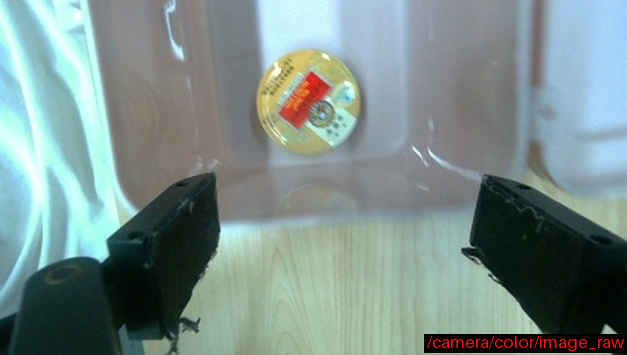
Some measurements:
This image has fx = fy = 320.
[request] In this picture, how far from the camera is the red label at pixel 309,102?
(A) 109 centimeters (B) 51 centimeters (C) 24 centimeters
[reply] C
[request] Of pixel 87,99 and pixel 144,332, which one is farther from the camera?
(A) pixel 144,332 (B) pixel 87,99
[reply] B
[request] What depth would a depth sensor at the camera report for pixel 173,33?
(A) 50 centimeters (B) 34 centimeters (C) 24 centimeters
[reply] C
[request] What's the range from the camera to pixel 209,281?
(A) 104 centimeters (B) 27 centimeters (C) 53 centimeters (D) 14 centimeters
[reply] B
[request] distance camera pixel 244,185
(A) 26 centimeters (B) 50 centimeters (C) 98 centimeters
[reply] A
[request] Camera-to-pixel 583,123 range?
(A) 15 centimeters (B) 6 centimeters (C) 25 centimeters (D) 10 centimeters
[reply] C
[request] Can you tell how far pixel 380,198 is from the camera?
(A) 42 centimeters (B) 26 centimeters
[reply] B
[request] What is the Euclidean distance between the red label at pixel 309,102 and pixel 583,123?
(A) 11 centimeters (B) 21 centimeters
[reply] B
